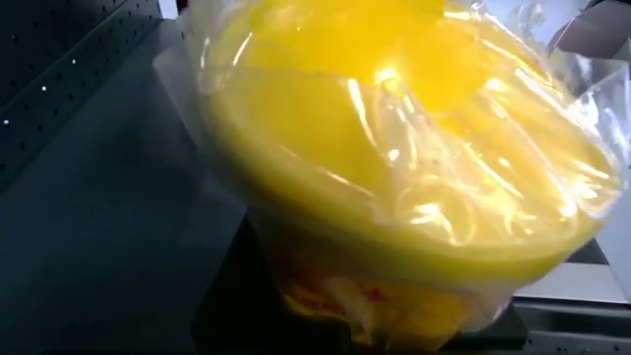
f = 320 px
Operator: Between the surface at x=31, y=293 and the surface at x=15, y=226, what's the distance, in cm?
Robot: 6.0 cm.
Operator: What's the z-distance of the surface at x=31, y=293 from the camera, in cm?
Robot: 20.7 cm.
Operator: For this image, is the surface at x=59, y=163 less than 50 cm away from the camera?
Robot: Yes.
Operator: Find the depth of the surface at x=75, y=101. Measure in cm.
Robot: 33.1 cm.
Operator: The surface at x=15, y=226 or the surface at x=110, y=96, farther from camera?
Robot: The surface at x=110, y=96.
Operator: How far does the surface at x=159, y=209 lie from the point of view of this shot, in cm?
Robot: 25.4 cm.
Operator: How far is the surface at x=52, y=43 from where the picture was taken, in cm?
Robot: 30.3 cm.
